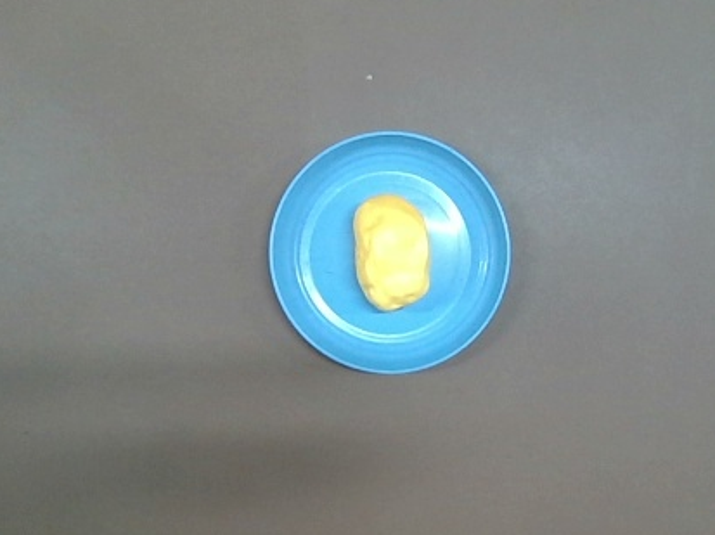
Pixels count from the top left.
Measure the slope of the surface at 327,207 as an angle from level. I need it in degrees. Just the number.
9
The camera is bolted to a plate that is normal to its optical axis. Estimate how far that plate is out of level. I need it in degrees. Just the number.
4
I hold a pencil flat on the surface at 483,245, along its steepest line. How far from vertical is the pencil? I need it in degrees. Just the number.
76
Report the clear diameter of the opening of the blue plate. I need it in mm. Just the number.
182
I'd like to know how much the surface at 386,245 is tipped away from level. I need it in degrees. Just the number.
5
